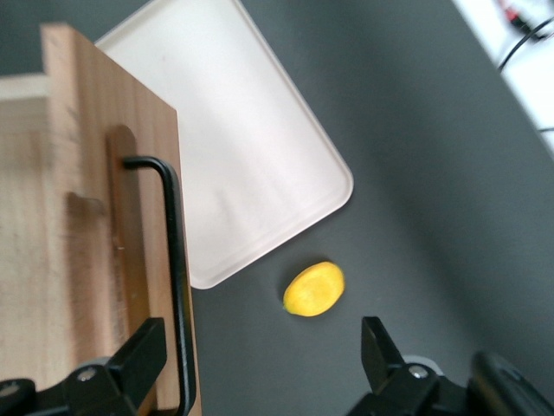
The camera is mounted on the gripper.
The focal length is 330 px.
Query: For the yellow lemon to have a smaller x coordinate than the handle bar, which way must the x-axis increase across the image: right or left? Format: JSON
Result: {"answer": "left"}
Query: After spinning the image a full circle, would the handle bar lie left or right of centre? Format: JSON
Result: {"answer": "left"}
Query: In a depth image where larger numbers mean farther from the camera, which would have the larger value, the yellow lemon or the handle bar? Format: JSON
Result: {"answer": "the yellow lemon"}
